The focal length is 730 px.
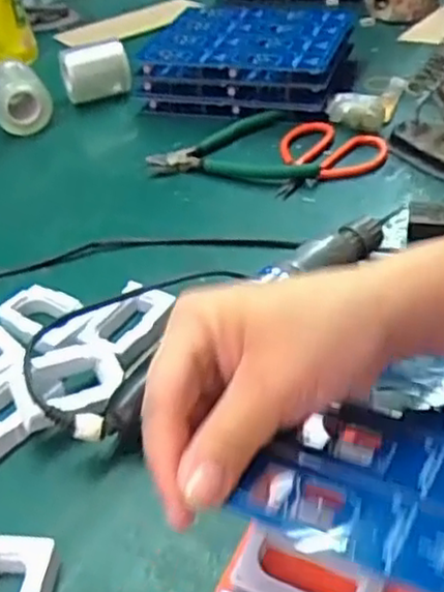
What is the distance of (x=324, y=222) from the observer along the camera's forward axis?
550mm

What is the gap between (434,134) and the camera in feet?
2.047

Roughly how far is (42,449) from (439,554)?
0.236 metres

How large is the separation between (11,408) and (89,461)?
0.055m

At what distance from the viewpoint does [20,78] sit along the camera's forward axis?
2.325ft

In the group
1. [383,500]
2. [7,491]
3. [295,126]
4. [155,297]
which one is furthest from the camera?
[295,126]

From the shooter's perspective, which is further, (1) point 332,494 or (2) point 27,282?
(2) point 27,282

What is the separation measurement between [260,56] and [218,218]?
0.209 m

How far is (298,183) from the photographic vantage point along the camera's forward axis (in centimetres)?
60.3

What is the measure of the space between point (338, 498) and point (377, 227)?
25.3 cm

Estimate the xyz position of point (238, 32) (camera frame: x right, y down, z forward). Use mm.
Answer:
(17, -274, 749)

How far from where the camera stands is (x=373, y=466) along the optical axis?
0.917ft

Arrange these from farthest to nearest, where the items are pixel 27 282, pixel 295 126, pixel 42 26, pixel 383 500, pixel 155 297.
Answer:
pixel 42 26, pixel 295 126, pixel 27 282, pixel 155 297, pixel 383 500

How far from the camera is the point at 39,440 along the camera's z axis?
16.08 inches

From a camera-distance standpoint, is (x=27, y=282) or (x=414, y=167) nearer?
(x=27, y=282)

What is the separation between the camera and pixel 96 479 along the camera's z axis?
15.26 inches

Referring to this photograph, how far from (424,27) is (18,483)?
60.6 centimetres

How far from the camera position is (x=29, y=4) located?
1081mm

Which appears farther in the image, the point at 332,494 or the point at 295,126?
the point at 295,126

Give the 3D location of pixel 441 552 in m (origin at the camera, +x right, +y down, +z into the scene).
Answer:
(0.071, 0.083, 0.242)

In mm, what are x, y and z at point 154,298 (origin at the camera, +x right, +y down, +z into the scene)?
(-44, 2, 475)

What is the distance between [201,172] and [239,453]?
40.2 centimetres

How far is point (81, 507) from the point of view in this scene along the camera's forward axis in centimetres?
37.5
